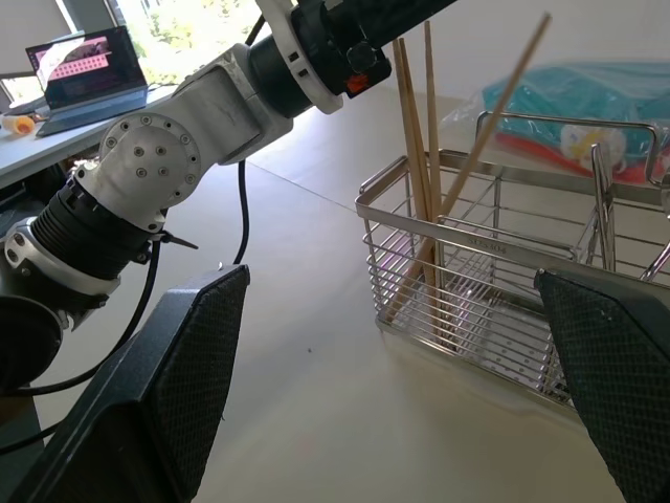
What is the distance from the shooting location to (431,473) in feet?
0.87

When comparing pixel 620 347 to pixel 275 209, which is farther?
pixel 275 209

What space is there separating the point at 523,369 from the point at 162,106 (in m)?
0.30

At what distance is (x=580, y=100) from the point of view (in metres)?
0.48

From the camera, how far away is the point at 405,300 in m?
0.38

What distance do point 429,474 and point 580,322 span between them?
224mm

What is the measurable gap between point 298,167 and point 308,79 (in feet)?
1.51

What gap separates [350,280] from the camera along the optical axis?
432 millimetres

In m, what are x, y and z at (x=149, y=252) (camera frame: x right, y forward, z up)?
(-0.115, 0.262, 0.000)

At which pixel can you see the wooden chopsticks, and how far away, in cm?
[421,158], 31.2 cm

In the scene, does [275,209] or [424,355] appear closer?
[424,355]

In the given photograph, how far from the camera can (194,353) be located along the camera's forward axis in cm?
6.9

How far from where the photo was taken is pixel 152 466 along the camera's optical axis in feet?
0.20

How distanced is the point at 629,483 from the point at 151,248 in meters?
0.26

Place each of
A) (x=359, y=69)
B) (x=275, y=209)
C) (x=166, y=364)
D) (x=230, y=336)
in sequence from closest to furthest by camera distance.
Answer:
1. (x=166, y=364)
2. (x=230, y=336)
3. (x=359, y=69)
4. (x=275, y=209)

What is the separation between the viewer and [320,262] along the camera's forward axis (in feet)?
1.53

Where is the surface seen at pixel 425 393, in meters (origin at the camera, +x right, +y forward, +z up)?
(0.073, 0.313, -0.108)

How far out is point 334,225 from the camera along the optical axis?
20.45 inches
